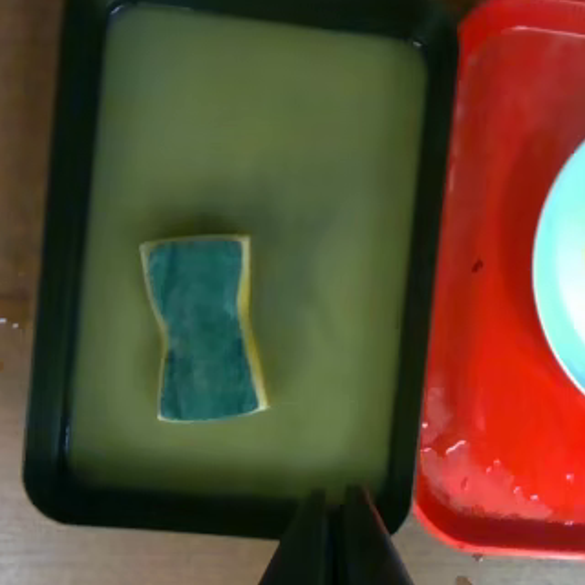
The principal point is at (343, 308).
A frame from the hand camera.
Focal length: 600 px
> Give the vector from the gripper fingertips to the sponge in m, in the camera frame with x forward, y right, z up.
[0.198, -0.071, 0.054]
